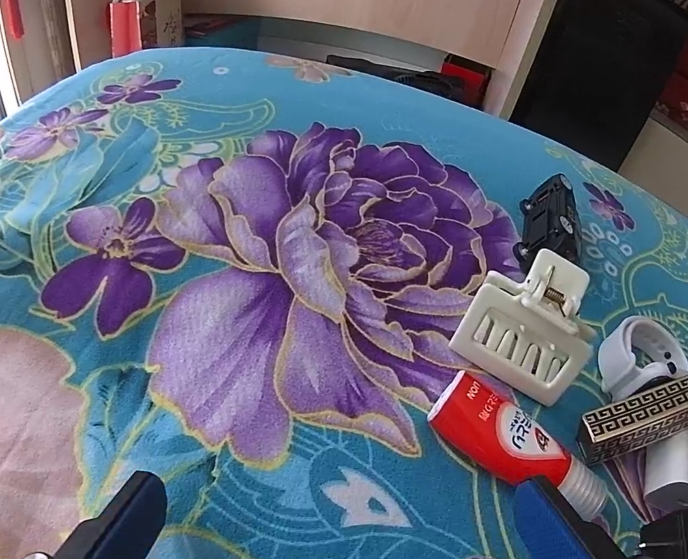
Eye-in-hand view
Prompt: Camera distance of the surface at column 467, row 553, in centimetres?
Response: 11.0

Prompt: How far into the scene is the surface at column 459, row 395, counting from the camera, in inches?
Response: 5.2

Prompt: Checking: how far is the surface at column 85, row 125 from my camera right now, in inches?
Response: 9.5

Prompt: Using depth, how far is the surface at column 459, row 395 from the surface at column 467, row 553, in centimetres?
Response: 5.4

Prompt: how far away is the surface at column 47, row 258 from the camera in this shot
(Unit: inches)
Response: 6.2

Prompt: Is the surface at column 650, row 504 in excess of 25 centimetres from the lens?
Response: No.

